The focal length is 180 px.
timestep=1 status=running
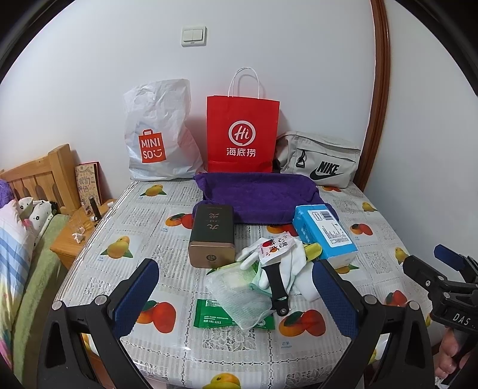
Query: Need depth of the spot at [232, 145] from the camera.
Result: 57.5 cm
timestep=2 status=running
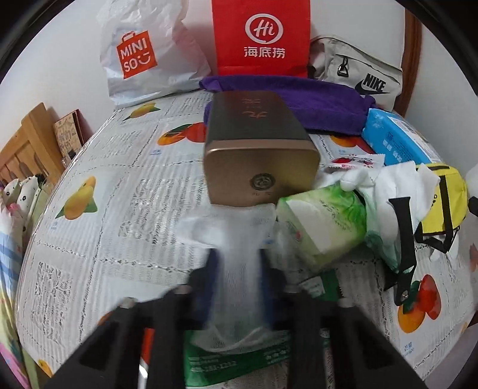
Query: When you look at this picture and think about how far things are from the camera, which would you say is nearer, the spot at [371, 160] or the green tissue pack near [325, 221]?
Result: the green tissue pack near [325, 221]
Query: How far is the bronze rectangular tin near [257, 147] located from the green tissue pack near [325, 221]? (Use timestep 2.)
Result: 6.6 cm
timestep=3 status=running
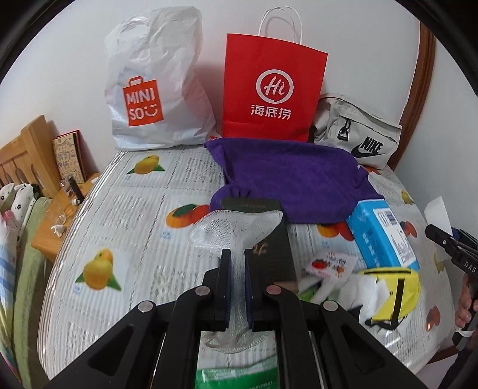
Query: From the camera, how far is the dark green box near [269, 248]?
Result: 18.4 cm
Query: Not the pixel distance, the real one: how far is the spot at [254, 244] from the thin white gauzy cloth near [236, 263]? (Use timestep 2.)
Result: 2.0 cm
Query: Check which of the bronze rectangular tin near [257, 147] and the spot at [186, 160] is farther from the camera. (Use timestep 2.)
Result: the spot at [186, 160]
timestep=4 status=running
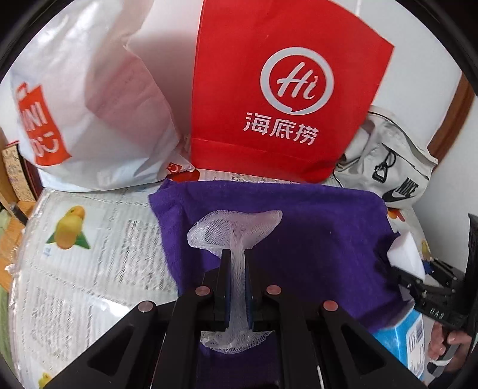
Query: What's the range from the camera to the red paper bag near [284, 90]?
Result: 16.6 cm
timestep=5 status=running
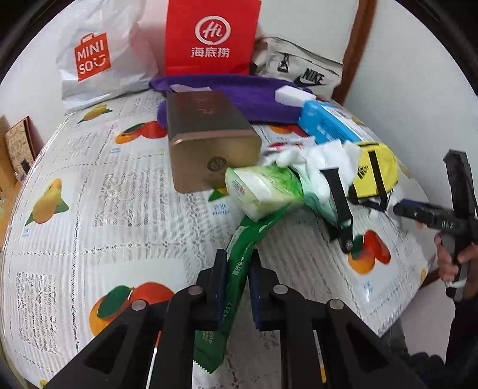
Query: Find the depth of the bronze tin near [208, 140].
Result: 13.9 cm
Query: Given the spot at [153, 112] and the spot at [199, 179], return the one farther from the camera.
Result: the spot at [153, 112]
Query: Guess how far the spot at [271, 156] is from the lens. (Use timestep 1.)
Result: 59.5 cm
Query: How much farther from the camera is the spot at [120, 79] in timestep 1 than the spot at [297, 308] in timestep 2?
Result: 42.3 cm
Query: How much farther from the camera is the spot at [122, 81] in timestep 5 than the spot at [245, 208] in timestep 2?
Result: 11.9 cm
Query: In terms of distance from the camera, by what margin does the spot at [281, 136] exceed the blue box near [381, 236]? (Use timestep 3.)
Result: 22.0 cm
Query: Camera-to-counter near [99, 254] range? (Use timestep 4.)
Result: 16.0 cm
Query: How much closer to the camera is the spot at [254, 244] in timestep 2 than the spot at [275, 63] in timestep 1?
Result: 37.5 cm
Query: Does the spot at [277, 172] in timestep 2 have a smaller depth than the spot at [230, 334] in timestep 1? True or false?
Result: true
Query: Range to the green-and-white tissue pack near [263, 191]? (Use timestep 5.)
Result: 14.8 cm
